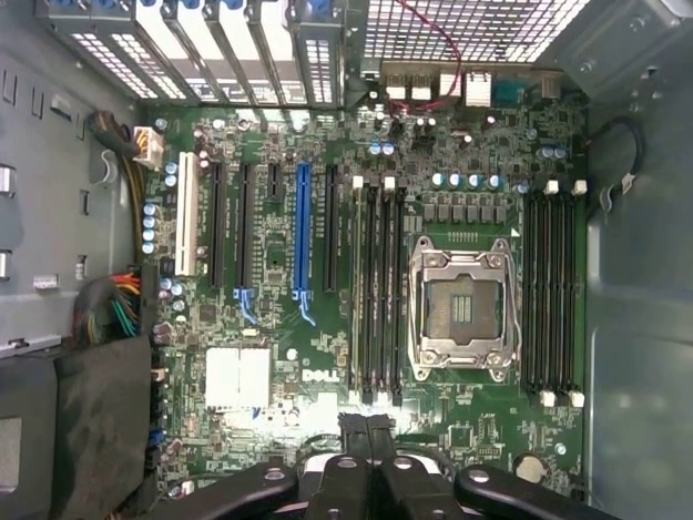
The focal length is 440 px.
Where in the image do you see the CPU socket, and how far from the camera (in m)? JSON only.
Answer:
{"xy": [461, 304], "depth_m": 0.314}

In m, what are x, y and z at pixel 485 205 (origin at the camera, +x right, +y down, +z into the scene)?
(0.100, -0.039, 0.317)

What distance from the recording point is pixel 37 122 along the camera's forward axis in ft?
0.707

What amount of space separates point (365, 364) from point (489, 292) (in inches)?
4.06

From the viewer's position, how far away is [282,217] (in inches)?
12.50

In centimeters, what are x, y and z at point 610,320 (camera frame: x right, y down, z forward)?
(17.7, 4.1, 29.2)

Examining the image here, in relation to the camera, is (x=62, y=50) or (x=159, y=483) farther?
(x=159, y=483)

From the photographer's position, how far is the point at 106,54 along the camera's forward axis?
0.804 ft

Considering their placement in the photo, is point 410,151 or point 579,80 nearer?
point 579,80

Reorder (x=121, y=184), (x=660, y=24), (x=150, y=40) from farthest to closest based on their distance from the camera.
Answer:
(x=121, y=184)
(x=150, y=40)
(x=660, y=24)

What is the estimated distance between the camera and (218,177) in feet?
1.018

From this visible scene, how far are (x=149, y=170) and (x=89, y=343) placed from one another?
13.5 cm

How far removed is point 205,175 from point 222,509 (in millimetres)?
272

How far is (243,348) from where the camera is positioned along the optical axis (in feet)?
1.022

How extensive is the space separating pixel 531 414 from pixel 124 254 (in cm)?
31.1

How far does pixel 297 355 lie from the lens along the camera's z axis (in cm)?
31.3

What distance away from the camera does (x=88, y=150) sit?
0.259 meters

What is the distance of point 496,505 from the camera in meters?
0.086
